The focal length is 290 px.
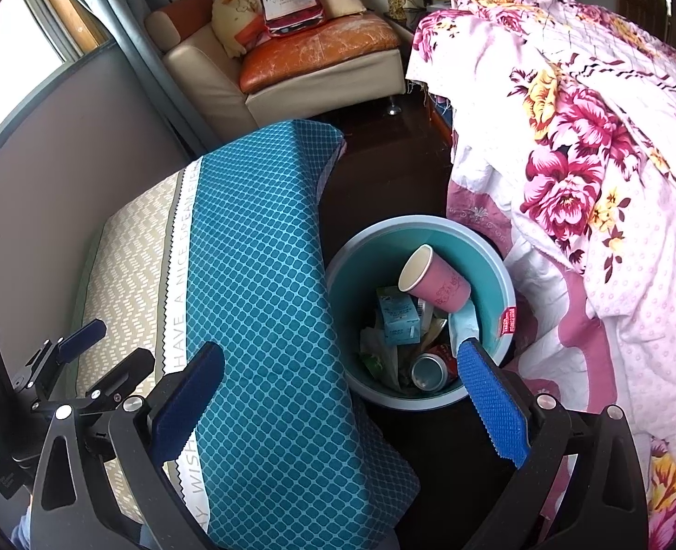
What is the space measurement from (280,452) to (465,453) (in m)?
0.533

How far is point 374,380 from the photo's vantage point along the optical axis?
0.375 meters

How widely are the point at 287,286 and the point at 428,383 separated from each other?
22.4cm

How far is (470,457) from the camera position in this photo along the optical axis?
20.52 inches

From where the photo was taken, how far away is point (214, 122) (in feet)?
3.178

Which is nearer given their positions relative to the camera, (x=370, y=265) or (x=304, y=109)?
(x=370, y=265)

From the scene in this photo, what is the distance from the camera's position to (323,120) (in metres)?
1.203

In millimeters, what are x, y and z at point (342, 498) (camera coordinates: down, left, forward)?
(195, -3, 193)

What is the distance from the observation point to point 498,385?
0.076 metres

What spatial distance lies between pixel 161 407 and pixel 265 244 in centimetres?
28.0

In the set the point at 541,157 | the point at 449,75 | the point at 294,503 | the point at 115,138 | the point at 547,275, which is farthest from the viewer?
the point at 115,138

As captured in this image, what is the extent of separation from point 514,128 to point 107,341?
0.701 meters

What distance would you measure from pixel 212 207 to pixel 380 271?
27.6cm

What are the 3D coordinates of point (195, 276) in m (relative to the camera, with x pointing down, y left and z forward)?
(0.003, 0.190, 0.346)

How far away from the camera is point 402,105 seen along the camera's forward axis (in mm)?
1158

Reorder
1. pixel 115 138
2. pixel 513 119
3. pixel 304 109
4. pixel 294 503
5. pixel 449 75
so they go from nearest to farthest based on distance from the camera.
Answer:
pixel 294 503, pixel 513 119, pixel 449 75, pixel 115 138, pixel 304 109

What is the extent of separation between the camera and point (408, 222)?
1.160ft

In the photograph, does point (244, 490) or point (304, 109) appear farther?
point (304, 109)

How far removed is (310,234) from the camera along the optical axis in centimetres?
32.1

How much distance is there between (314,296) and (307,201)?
0.132 m

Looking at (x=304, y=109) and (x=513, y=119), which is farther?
(x=304, y=109)

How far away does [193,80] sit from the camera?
0.780 metres

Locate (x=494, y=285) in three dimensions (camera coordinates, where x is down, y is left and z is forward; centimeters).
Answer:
(1.5, -19.1, 31.2)
